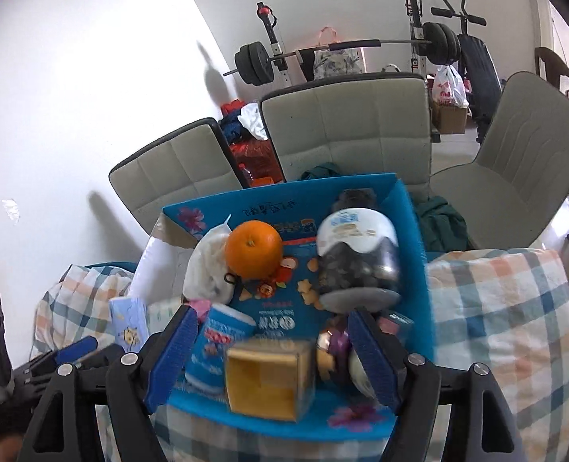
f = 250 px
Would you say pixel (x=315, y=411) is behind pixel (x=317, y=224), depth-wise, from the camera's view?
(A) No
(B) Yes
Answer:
A
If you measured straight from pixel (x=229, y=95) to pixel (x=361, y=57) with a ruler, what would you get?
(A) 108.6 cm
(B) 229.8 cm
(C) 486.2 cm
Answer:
A
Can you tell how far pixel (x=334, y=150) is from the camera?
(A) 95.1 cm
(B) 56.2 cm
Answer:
B
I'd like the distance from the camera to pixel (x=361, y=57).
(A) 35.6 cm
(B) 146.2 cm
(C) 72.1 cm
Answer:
B
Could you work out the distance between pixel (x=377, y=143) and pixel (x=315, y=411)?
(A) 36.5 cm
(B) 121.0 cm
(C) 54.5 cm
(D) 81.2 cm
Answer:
C
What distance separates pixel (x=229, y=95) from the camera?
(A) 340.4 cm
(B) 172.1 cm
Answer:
B
